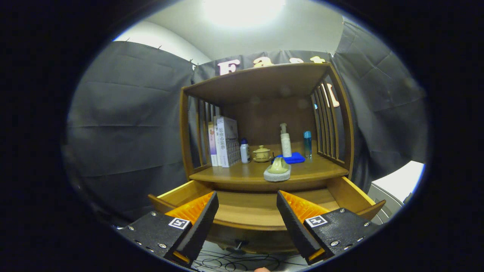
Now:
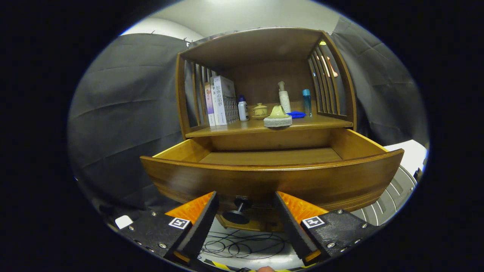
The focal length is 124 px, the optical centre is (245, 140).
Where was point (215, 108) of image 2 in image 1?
[218, 150]
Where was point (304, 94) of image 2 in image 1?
[305, 136]
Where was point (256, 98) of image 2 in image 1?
[259, 137]
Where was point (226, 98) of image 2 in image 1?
[229, 140]
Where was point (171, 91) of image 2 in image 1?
[176, 119]
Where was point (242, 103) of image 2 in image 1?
[245, 146]
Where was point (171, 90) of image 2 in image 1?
[175, 119]
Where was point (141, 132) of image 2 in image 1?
[144, 158]
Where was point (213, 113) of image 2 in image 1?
[216, 154]
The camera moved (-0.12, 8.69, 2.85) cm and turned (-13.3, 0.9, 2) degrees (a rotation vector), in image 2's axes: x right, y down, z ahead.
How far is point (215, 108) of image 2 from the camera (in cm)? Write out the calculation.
In image 1: (218, 150)
Lens distortion: too large to triangulate
Depth by eye ~ 53.4 cm
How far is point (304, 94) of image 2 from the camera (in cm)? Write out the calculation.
In image 1: (305, 136)
Lens distortion: too large to triangulate
Depth by eye ~ 49.0 cm
